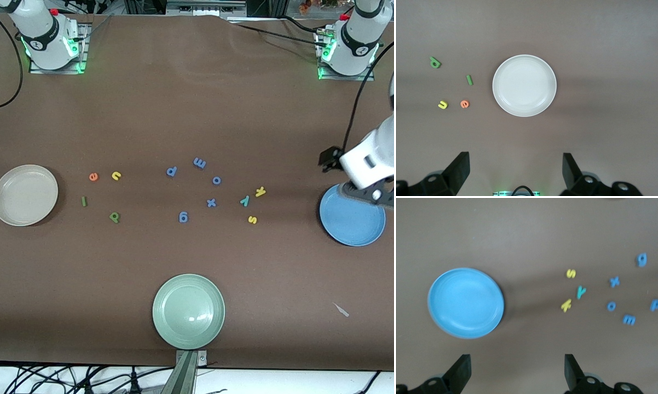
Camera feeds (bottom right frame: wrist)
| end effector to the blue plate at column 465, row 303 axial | 28 centimetres. |
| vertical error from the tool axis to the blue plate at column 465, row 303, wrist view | 2 centimetres up. |
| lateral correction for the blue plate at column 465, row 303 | 17 centimetres to the left. |
